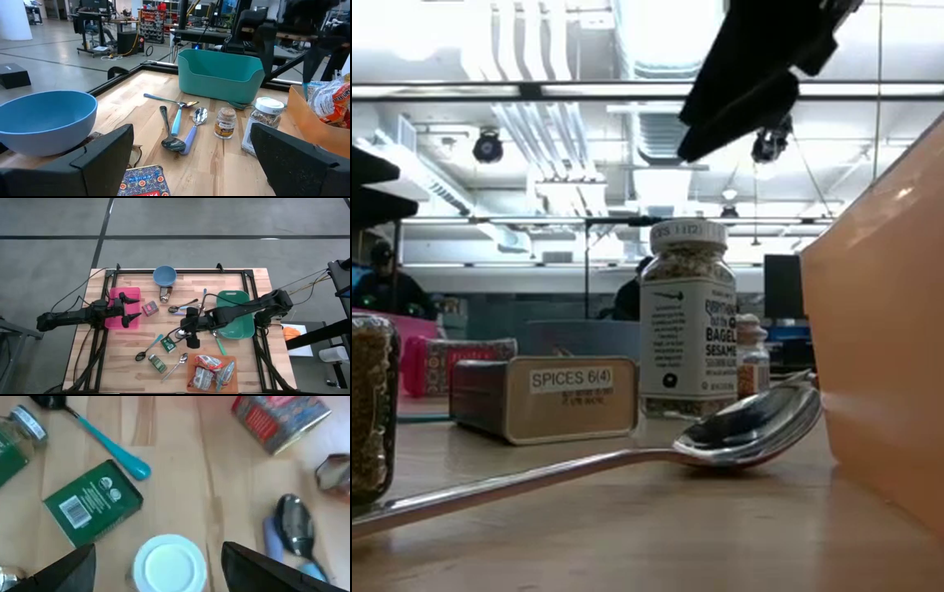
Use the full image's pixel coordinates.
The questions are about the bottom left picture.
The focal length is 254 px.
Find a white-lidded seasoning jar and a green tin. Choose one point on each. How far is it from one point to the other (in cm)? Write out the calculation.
White-lidded seasoning jar: pixel (170, 568), depth ≈ 15.3 cm
Green tin: pixel (94, 502), depth ≈ 24.3 cm
Gap across the image ≈ 7.7 cm
Depth gap = 24.3 - 15.3 = 9.0 cm
Distance = √(gap across the image² + depth gap²) = √(7.7² + 9.0²) = 11.8 cm
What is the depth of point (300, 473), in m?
0.299
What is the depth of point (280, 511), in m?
0.261
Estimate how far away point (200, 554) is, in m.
0.157
